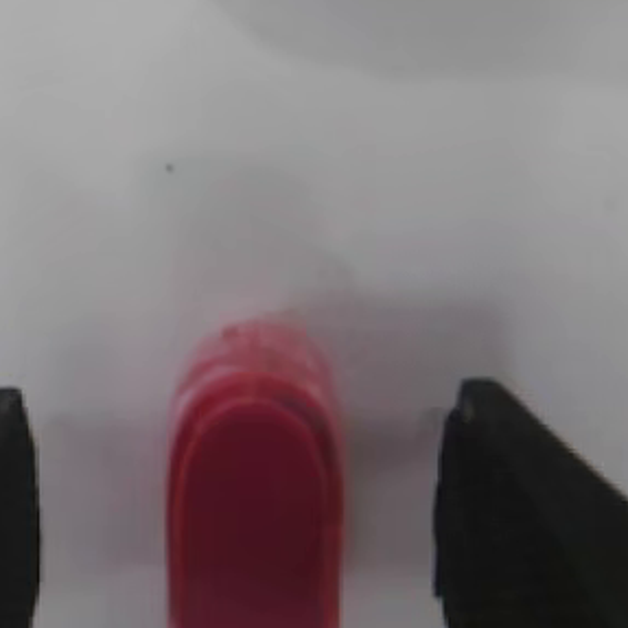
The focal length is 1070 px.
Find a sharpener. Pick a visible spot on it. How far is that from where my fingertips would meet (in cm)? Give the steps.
Where the fingertips would meet: at (230, 414), depth ≈ 12.1 cm
Sharpener: at (257, 528), depth ≈ 11.4 cm
Forward = object depth - fingertip depth = 11.4 - 12.1 = -0.7 cm
Right of the fingertips ≈ 0.3 cm
Down from the fingertips ≈ 1.0 cm
Total distance = sqrt(forward^2 + right^2 + down^2) = sqrt((-0.7)^2 + 0.3^2 + 1.0^2) = 1.3 cm
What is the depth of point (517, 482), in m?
0.093
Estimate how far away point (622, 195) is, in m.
0.144
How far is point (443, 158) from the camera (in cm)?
14.5
